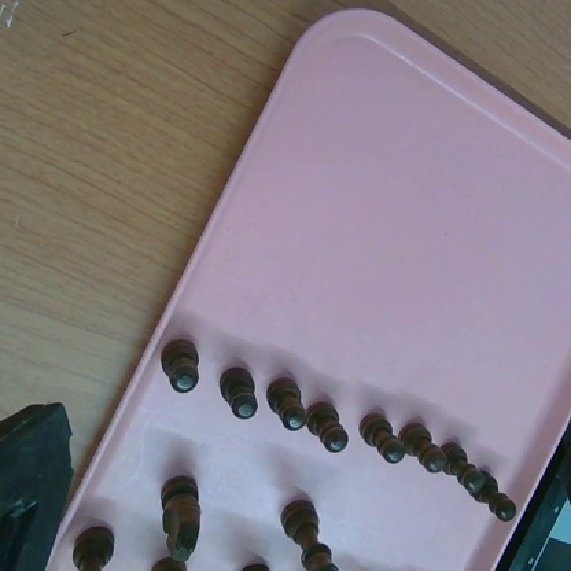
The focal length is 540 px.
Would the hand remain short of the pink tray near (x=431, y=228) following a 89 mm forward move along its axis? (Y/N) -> Y
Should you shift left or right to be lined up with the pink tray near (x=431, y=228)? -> Right, as far as I can tell.
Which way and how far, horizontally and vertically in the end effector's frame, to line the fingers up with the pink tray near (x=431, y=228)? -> It's 55 mm to the right and 31 mm down.
